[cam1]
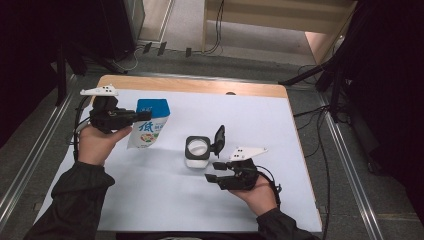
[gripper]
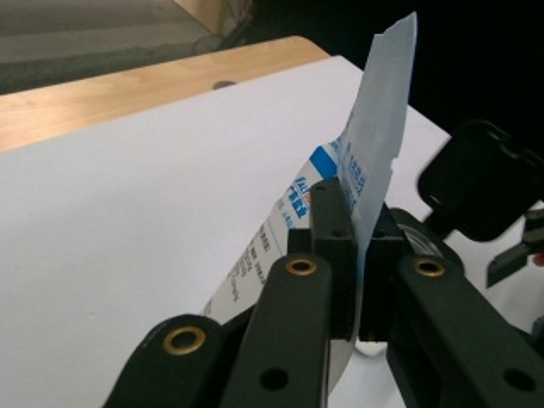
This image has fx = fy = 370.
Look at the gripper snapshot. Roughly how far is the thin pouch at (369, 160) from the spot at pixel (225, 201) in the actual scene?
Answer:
~0.264 m
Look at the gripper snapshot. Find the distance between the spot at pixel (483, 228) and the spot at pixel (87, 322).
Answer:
~0.277 m
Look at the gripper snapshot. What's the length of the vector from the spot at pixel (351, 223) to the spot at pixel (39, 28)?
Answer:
~1.883 m
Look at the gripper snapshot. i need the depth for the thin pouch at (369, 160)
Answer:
~0.088 m
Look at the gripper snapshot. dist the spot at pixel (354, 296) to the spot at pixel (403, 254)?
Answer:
~0.015 m
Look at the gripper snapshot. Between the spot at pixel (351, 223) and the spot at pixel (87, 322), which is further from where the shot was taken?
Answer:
The spot at pixel (87, 322)
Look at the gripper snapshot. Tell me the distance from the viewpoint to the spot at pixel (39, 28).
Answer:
~1.551 m
